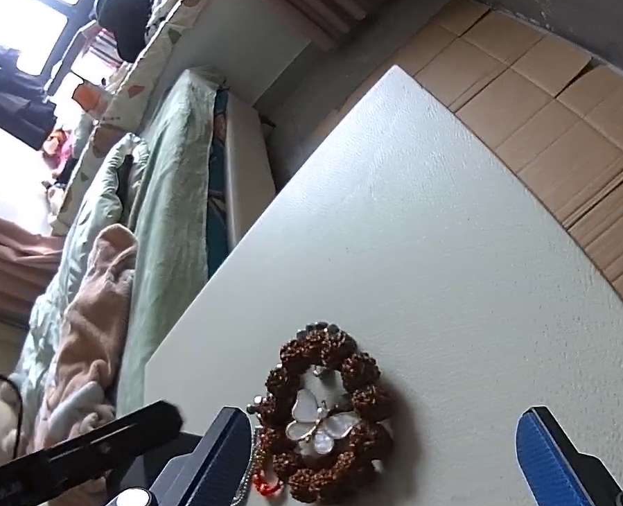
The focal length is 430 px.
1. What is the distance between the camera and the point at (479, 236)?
186 mm
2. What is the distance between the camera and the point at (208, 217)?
901 mm
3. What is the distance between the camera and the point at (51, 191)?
2139 mm
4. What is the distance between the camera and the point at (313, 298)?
273 mm
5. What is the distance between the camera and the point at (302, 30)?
1472 mm
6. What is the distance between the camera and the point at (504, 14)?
933 mm
